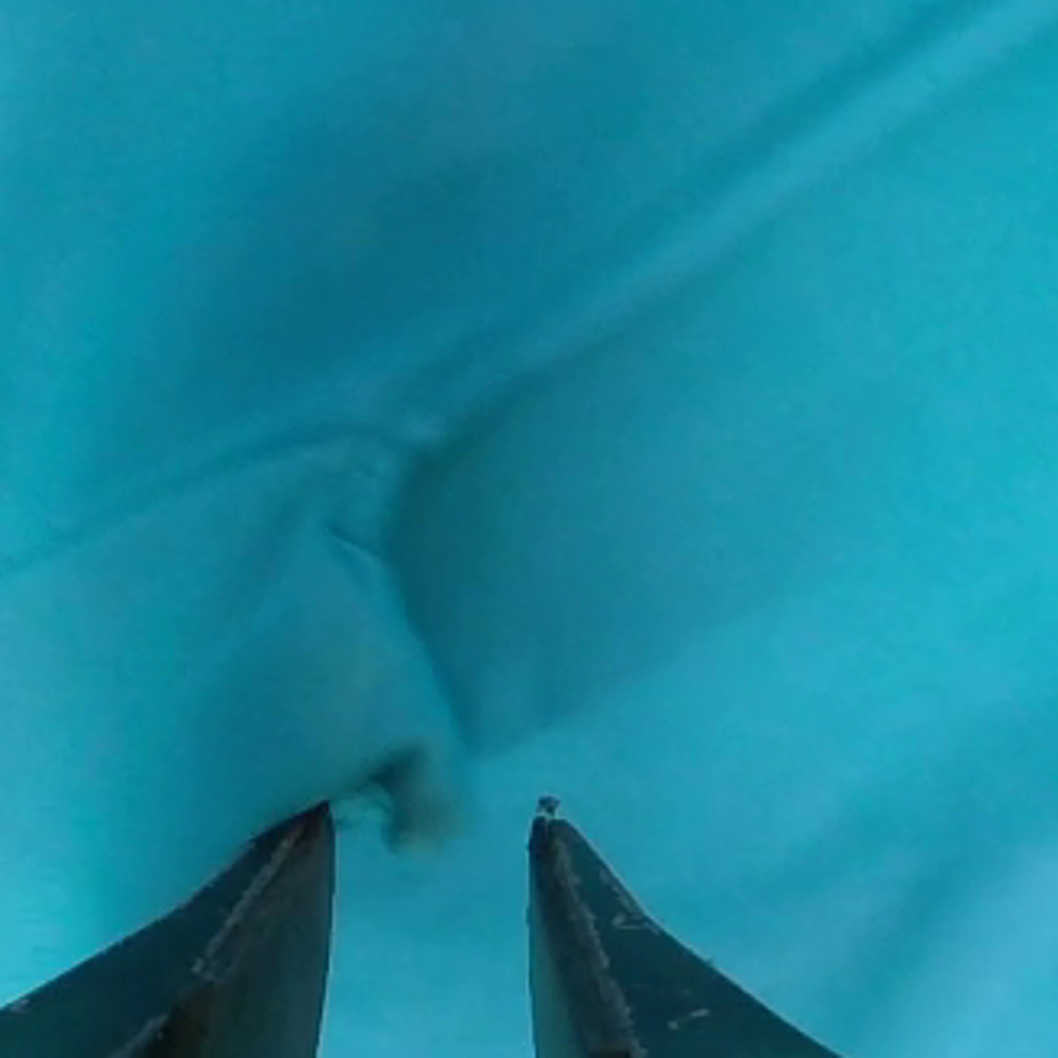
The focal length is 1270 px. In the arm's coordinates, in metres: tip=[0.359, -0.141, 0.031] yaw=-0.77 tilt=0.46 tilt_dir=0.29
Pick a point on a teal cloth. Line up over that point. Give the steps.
Teal cloth: at (859, 401)
Where the gripper would land: (405, 770)
Offset right in the picture ≈ 0.057 m
Offset up in the picture ≈ 0.045 m
Picture right, in the arm's axes = (cos(yaw), sin(yaw)) = (cos(-0.77), sin(-0.77)) = (0.718, -0.696)
Picture up, in the arm's axes = (-sin(yaw), cos(yaw)) = (0.696, 0.718)
Move = offset right × picture right + offset up × picture up = 0.057 × (0.718, -0.696) + 0.045 × (0.696, 0.718) = (0.072, -0.007) m
Target = tip + move = (0.359, -0.141) + (0.072, -0.007) = (0.431, -0.148) m
Length of the move = √(0.072² + (-0.007)²) = 0.072 m
Lined up before moving (within 0.02 m)? 0.072 ≥ 0.02, so no
